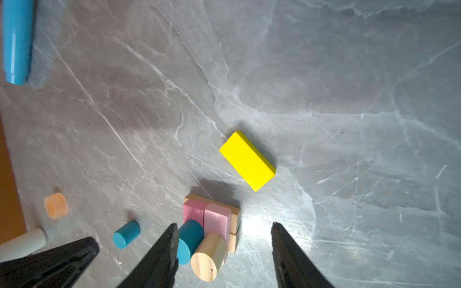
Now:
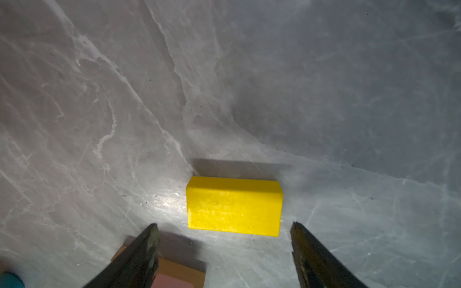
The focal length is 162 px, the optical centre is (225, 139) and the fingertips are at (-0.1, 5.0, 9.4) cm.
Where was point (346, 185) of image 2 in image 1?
[319, 126]
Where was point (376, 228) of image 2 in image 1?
[354, 155]
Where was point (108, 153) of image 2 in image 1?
[180, 135]
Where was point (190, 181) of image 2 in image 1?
[222, 143]
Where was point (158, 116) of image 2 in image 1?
[203, 109]
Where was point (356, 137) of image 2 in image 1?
[316, 93]
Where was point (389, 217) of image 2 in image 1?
[361, 144]
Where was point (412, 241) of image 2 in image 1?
[389, 162]
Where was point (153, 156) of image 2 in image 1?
[202, 132]
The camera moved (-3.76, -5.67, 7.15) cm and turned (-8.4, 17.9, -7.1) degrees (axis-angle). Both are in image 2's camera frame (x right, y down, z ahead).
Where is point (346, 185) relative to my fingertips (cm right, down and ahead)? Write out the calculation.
Match in image 1: (319, 126)
Lens distortion: small
Without the rotation = (319, 126) rotated by (8.4, -17.9, 7.1) degrees = (263, 112)
Shift in x = 263 - 346 = -83 px
Pixels from centre = 263 - 225 = 38 px
Depth = (focal length · move right - pixels from centre · move ahead) / shift = (162 · (-3.76) - 38 · 7.15) / (-83) = (-609.12 - 271.7) / (-83) = -880.82 / (-83) = 10.6 cm
Right of the camera ≈ 7.9 cm
Down from the camera ≈ 2.8 cm
From the fingertips = (right, down, depth) - fingertips = (7.9, 2.8, 10.6) - (-0.1, 5.0, 9.4) = (8.0, -2.2, 1.2) cm
Between the fingers? no
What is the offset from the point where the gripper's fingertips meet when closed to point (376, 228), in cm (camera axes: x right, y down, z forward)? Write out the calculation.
Match in image 1: (354, 155)
Lens distortion: small
Without the rotation = (354, 155) rotated by (8.4, -17.9, 7.1) degrees = (284, 141)
Shift in x = 284 - 376 = -92 px
Pixels from centre = 284 - 225 = 59 px
Depth = (focal length · move right - pixels from centre · move ahead) / shift = (162 · (-3.76) - 59 · 7.15) / (-92) = (-609.12 - 421.85) / (-92) = -1030.97 / (-92) = 11.2 cm
Right of the camera ≈ 10.5 cm
Down from the camera ≈ 5.8 cm
From the fingertips = (right, down, depth) - fingertips = (10.5, 5.8, 11.2) - (-0.1, 5.0, 9.4) = (10.6, 0.8, 1.8) cm
Between the fingers? no
